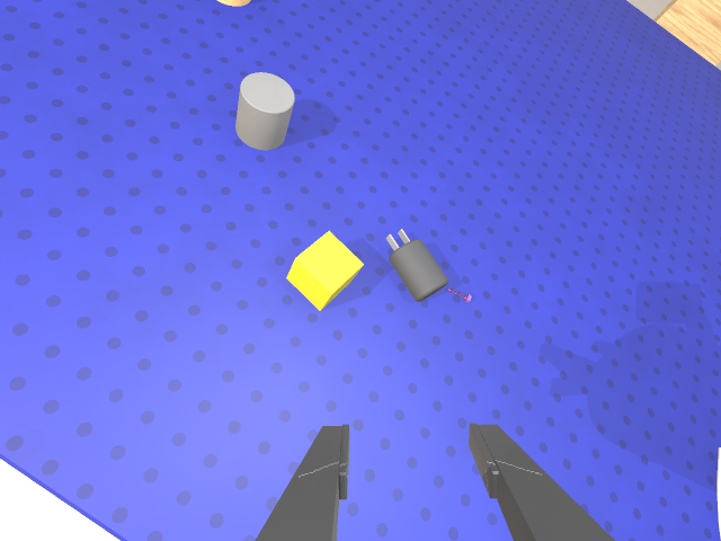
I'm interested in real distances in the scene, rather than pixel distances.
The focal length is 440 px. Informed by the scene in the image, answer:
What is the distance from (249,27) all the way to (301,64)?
61 millimetres

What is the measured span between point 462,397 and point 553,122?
371mm

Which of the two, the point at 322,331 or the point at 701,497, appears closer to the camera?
the point at 322,331

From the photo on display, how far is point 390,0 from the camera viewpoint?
0.519 meters

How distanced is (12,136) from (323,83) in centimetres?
25.2

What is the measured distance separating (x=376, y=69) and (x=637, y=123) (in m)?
0.381

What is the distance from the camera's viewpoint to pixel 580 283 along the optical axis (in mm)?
419

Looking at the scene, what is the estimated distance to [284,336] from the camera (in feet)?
0.983

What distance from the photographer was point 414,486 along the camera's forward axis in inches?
11.22

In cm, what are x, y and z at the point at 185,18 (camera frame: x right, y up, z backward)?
(-16.0, 23.0, -39.7)

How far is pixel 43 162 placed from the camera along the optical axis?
296mm

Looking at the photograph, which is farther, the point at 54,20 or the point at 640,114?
the point at 640,114

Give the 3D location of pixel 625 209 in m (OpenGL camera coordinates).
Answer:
(0.302, 0.070, -0.495)

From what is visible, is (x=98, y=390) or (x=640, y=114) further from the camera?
(x=640, y=114)

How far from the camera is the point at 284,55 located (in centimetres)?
41.9

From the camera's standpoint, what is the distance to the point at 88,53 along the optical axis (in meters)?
0.346

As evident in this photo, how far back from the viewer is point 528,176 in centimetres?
46.3
